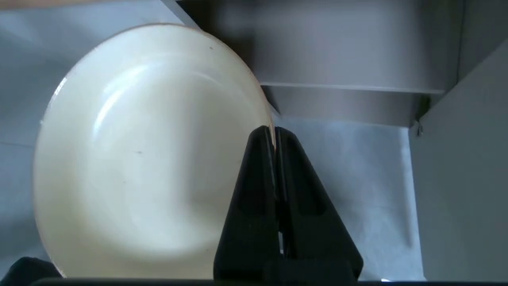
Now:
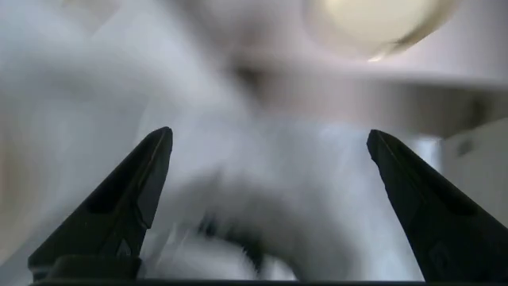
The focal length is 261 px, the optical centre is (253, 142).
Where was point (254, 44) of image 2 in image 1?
[267, 74]
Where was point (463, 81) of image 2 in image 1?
[393, 91]
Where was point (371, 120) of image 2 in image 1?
[357, 117]
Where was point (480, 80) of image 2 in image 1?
[401, 90]
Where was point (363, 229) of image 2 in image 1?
[359, 201]
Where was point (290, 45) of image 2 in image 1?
[290, 74]
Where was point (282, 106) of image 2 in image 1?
[291, 110]
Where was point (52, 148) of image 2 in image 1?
hidden
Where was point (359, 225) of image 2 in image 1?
[356, 198]
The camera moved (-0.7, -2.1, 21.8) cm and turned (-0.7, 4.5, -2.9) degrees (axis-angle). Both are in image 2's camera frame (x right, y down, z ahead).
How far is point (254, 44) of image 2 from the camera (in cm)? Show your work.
In image 1: (267, 74)
Lens distortion: small
Without the rotation = (267, 74) rotated by (0.7, -4.5, 2.9) degrees = (250, 71)
Disparity in y = 71 - 44 = 27 px
Pixels from centre = 71 - 142 = -71 px
Depth = (focal length * move down - pixels from centre * move ahead) / disparity = (261 * (-2.1) - (-71) * 21.8) / 27 = (-548.1 - (-1547.8)) / 27 = 999.7 / 27 = 37.0 cm
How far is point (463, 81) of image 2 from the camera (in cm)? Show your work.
In image 1: (393, 91)
Lens distortion: small
Without the rotation = (393, 91) rotated by (0.7, -4.5, 2.9) degrees = (370, 96)
Disparity in x = 370 - 463 = -93 px
Pixels from centre = 370 - 253 = 117 px
Depth = (focal length * move right - pixels from centre * move ahead) / disparity = (261 * (-0.7) - 117 * 21.8) / (-93) = (-182.7 - 2550.6) / (-93) = -2733.3 / (-93) = 29.4 cm
